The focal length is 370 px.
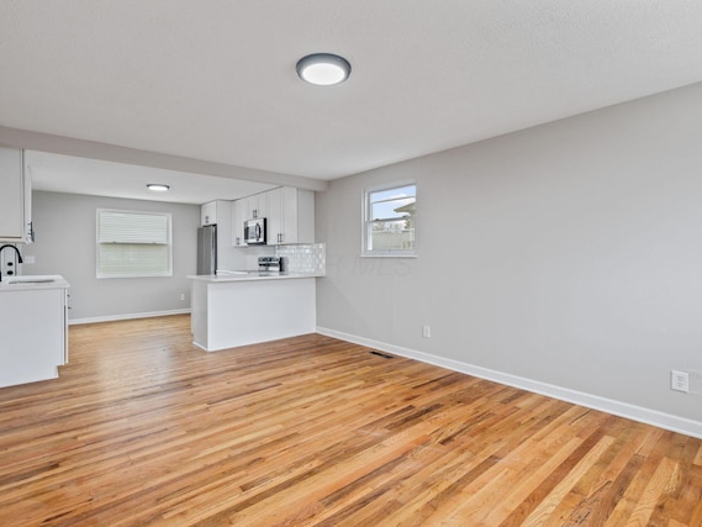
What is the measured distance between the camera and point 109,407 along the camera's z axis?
9.34ft

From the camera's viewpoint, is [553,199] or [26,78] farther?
[553,199]

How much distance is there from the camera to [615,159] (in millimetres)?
2884

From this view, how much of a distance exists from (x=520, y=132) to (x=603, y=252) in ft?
4.10

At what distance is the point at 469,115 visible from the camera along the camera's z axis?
3.04 m

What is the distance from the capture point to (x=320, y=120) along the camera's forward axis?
3086mm

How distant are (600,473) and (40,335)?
15.0 ft

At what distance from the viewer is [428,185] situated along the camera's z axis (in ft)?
13.6

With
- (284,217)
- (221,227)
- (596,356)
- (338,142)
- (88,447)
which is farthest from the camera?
(221,227)

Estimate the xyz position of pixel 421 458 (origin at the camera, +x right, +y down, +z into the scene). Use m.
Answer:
(0.41, 1.16, 2.24)

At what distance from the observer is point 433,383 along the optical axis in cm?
355

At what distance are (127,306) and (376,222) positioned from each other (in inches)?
202

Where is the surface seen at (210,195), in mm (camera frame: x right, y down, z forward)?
(-2505, -1208, 6500)

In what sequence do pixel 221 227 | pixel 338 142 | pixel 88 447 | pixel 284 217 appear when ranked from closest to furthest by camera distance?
pixel 88 447 < pixel 338 142 < pixel 284 217 < pixel 221 227

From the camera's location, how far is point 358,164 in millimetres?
4552

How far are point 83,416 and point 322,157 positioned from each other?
10.6 ft

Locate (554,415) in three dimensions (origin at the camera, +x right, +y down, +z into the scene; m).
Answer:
(1.52, 1.14, 2.88)

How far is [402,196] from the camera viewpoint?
4516 mm

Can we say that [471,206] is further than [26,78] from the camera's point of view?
Yes

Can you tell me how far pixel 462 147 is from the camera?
12.6 ft

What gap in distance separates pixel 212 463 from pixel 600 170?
3.39 m

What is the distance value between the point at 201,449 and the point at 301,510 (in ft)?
2.81

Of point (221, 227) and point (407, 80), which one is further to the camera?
point (221, 227)
